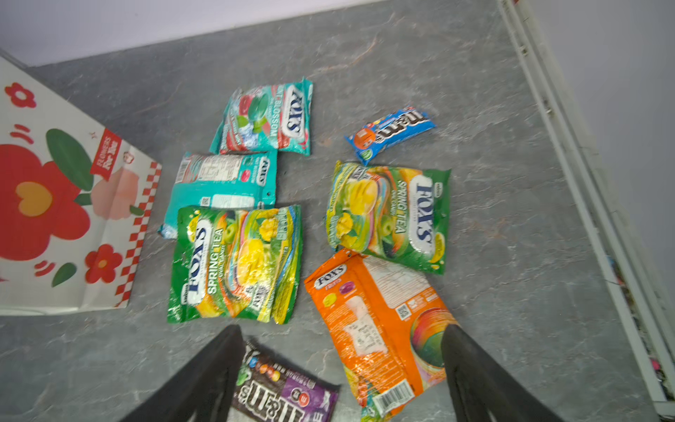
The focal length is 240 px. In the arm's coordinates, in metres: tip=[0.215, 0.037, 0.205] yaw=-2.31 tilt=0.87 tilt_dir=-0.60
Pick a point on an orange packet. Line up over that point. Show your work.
Orange packet: at (385, 314)
Going straight down, the gripper lands at: (364, 319)
Error right in the image ≈ 0.021 m
Error up in the image ≈ 0.005 m
Image right, in the arm's axes = (cos(yaw), sin(yaw)) = (cos(-2.31), sin(-2.31)) = (-0.674, -0.739)
Image up, in the arm's axes = (-sin(yaw), cos(yaw)) = (0.739, -0.674)
Move = error right × image right + error up × image up = 0.021 × (-0.674, -0.739) + 0.005 × (0.739, -0.674) = (-0.010, -0.019) m
Goal = tip + move = (0.215, 0.037) + (-0.010, -0.019) = (0.205, 0.018) m
Length of the move = √((-0.010)² + (-0.019)²) = 0.021 m
Already lined up (within 0.02 m)? 0.021 ≥ 0.02, so no
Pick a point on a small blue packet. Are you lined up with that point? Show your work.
Small blue packet: at (409, 122)
Going straight down, the gripper lands at: (364, 319)
Error right in the image ≈ 0.070 m
Error up in the image ≈ 0.229 m
Image right, in the arm's axes = (cos(yaw), sin(yaw)) = (cos(-2.31), sin(-2.31)) = (-0.674, -0.739)
Image up, in the arm's axes = (-sin(yaw), cos(yaw)) = (0.739, -0.674)
Move = error right × image right + error up × image up = 0.070 × (-0.674, -0.739) + 0.229 × (0.739, -0.674) = (0.122, -0.206) m
Goal = tip + move = (0.215, 0.037) + (0.122, -0.206) = (0.337, -0.169) m
Length of the move = √(0.122² + (-0.206)²) = 0.239 m
Lined up (within 0.02 m)? 0.239 ≥ 0.02, so no
